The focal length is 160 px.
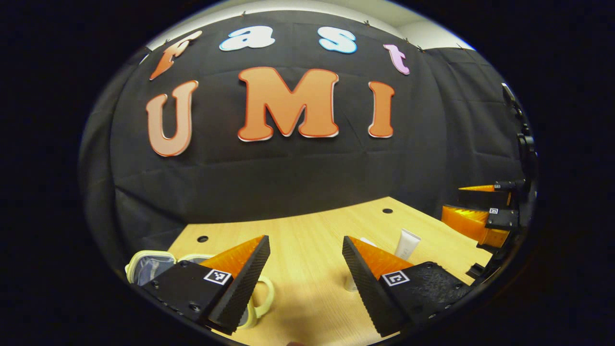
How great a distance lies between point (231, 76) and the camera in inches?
15.40

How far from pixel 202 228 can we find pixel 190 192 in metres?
0.18

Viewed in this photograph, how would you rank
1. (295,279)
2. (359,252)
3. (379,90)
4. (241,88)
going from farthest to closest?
1. (379,90)
2. (241,88)
3. (295,279)
4. (359,252)

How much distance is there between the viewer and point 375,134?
62.6cm

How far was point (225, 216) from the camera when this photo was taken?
22.88 inches

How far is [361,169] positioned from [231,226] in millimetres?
648

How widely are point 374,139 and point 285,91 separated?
451 mm

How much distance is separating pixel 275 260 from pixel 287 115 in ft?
1.78

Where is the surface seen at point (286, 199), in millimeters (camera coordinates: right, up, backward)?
(-88, -115, -635)

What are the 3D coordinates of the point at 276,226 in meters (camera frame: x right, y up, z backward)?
(-0.125, -0.236, -0.580)

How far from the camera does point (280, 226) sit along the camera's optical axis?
0.58 meters

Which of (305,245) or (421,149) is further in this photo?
(421,149)

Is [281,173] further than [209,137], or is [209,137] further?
[281,173]

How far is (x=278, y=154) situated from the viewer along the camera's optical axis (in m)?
0.56

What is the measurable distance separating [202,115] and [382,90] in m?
0.76

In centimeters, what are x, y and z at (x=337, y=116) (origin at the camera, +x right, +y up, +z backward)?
(11.9, 26.5, -56.0)

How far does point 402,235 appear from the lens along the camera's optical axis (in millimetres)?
258

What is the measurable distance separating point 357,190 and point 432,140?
1.665ft

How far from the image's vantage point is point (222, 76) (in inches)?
14.88

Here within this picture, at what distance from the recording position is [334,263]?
0.37 metres

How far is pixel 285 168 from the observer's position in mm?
589

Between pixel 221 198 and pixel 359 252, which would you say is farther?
pixel 221 198

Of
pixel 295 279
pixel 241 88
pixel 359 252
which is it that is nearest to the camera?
pixel 359 252
